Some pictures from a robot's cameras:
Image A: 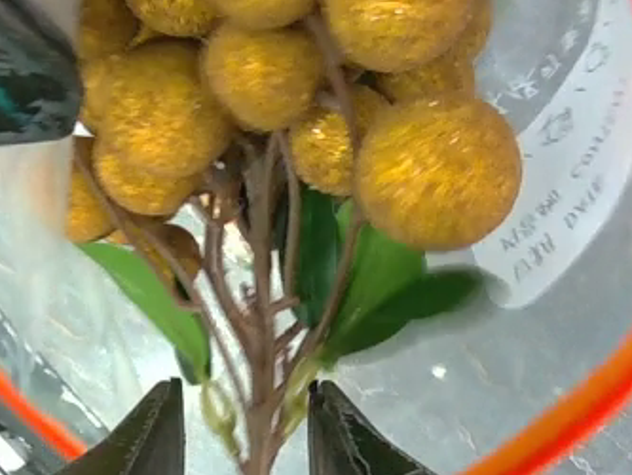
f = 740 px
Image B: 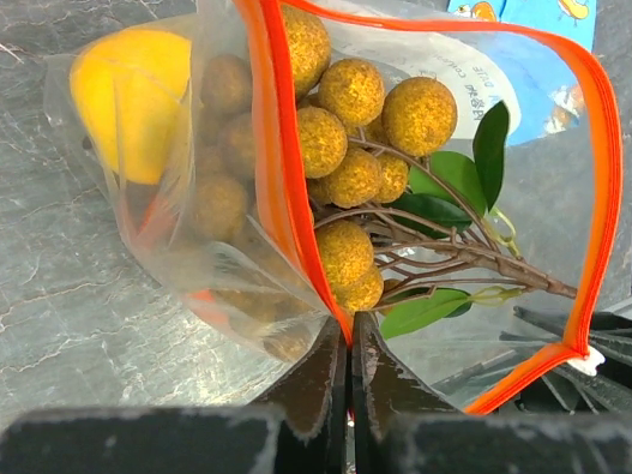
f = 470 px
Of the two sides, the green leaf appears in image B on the right.
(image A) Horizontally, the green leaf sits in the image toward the left.
